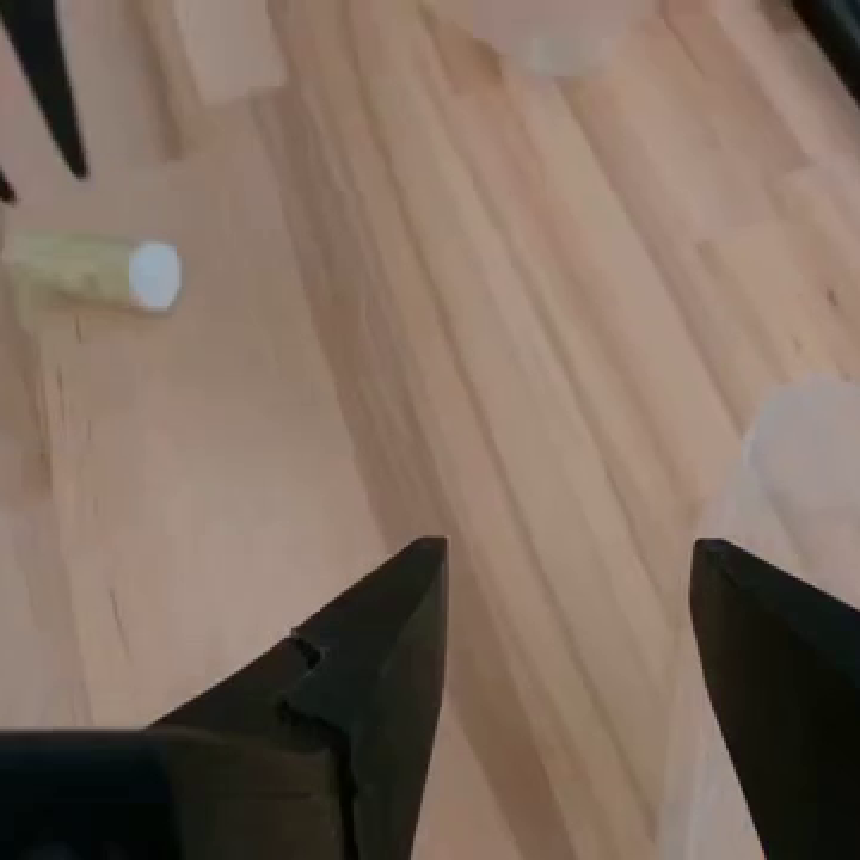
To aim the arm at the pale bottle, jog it 0.184 meters to the left and 0.006 meters up.
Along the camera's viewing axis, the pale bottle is 0.322 meters out.
